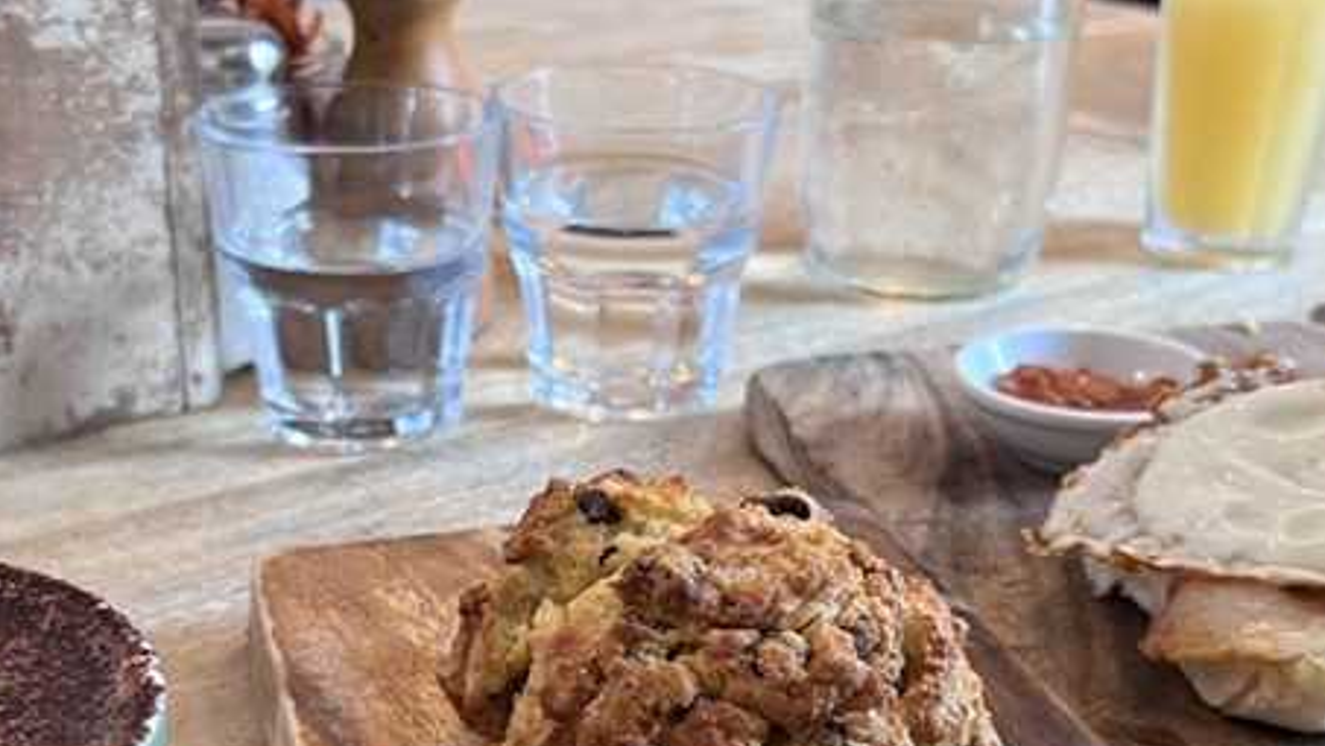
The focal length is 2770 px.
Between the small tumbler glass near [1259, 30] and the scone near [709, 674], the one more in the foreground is the scone.
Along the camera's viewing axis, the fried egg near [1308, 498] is 53 cm out.
